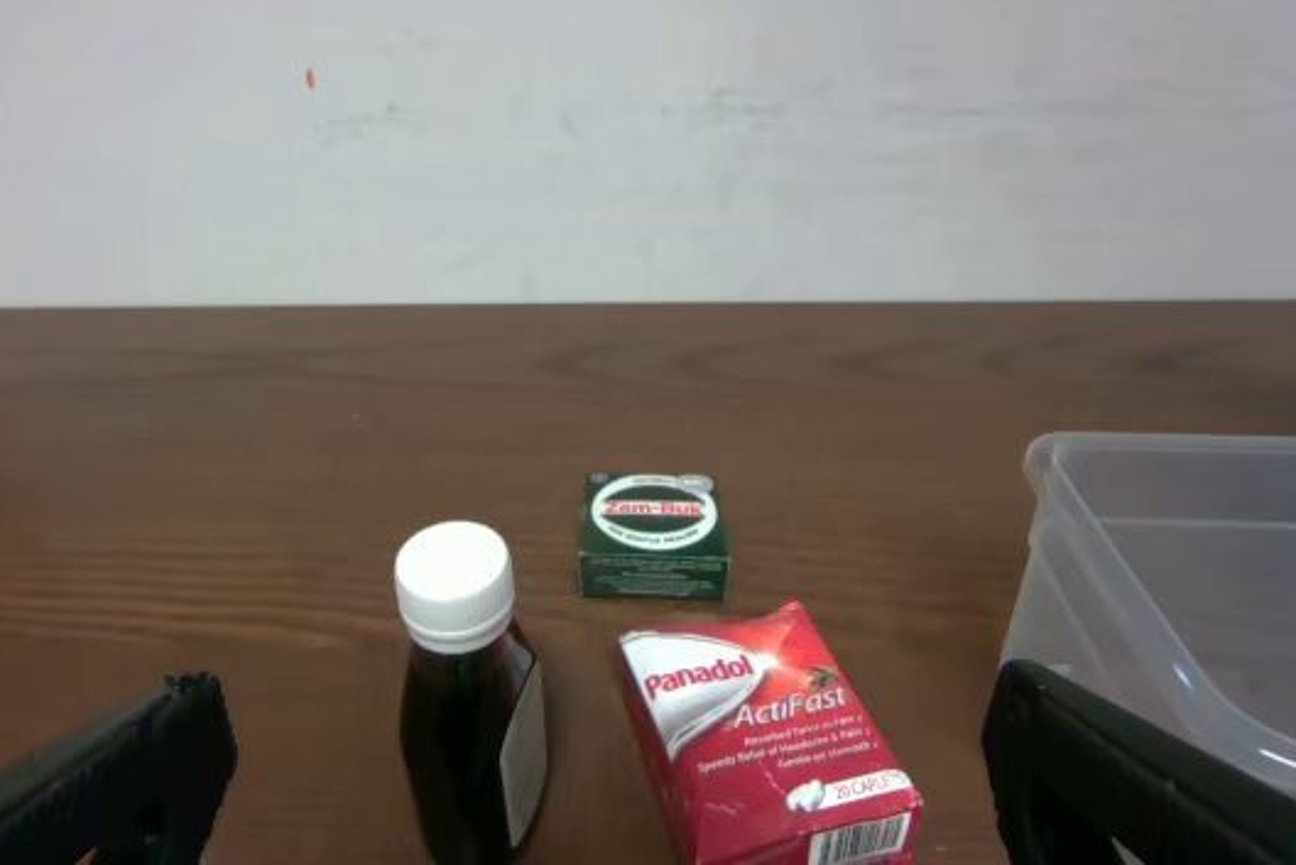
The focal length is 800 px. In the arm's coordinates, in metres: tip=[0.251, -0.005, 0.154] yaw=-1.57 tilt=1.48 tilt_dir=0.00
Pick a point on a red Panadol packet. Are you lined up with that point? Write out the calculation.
Red Panadol packet: pixel (787, 790)
Where the gripper would land if lowered vertically: below the image
Offset right in the image: about 0.058 m
Offset up in the image: about 0.077 m
Image right, in the arm's axes = (cos(yaw), sin(yaw)) = (cos(-1.57), sin(-1.57)) = (0.001, -1.000)
Image up, in the arm's axes = (-sin(yaw), cos(yaw)) = (1.000, 0.001)
Move = offset right * image right + offset up * image up = 0.058 * (0.001, -1.000) + 0.077 * (1.000, 0.001) = (0.077, -0.058) m
Target = tip + move = (0.251, -0.005) + (0.077, -0.058) = (0.328, -0.063) m
Distance to move = sqrt(0.077^2 + (-0.058)^2) = 0.096 m
Lined up (within 0.02 m)? 0.096 >= 0.02, so no
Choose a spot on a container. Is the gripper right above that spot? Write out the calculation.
Container: pixel (1189, 608)
Where the gripper would land if lowered vertically: below the image
Offset right in the image: about 0.219 m
Offset up in the image: about 0.146 m
Image right, in the arm's axes = (cos(yaw), sin(yaw)) = (cos(-1.57), sin(-1.57)) = (0.001, -1.000)
Image up, in the arm's axes = (-sin(yaw), cos(yaw)) = (1.000, 0.001)
Move = offset right * image right + offset up * image up = 0.219 * (0.001, -1.000) + 0.146 * (1.000, 0.001) = (0.146, -0.219) m
Target = tip + move = (0.251, -0.005) + (0.146, -0.219) = (0.397, -0.224) m
Distance to move = sqrt(0.146^2 + (-0.219)^2) = 0.263 m
Lined up (within 0.02 m)? 0.263 >= 0.02, so no
